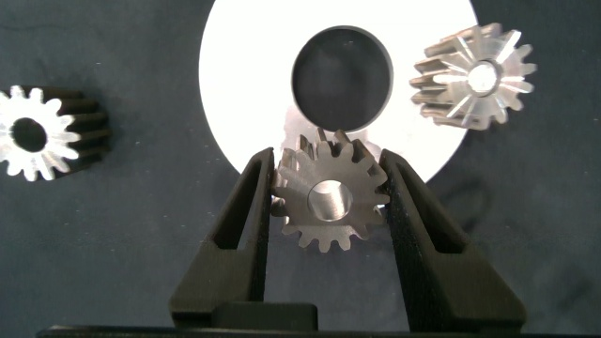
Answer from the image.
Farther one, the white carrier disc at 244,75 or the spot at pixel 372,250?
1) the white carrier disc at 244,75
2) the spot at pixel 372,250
2
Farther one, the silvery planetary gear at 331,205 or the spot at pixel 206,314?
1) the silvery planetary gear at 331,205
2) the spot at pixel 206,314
1
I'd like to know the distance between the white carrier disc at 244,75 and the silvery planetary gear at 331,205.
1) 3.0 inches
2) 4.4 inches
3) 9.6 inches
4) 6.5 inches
1
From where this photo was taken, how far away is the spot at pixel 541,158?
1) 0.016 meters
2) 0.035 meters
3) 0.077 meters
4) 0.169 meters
4
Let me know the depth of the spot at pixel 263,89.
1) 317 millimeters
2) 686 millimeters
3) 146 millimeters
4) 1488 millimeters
3
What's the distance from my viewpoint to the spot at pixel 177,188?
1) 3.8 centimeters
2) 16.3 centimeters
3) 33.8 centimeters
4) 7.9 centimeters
2
